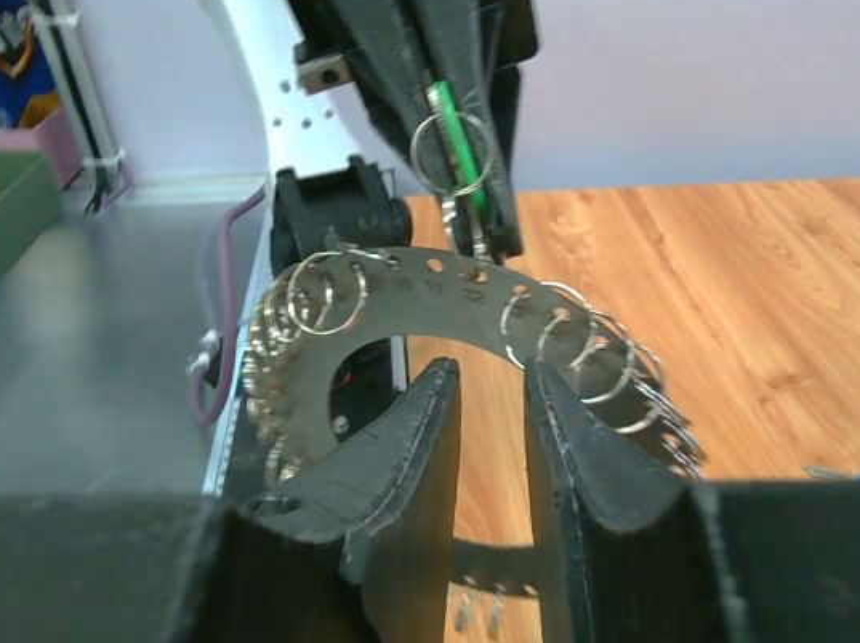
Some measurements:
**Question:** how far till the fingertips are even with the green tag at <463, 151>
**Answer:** The green tag at <463, 151>: 47 mm.

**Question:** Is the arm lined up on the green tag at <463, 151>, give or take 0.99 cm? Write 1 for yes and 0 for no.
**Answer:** 0

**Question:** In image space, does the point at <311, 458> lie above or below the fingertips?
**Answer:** The point at <311, 458> appears below the fingertips in the frame.

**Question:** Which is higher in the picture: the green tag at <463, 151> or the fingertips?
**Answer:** In the picture, the green tag at <463, 151> appears higher than the fingertips.

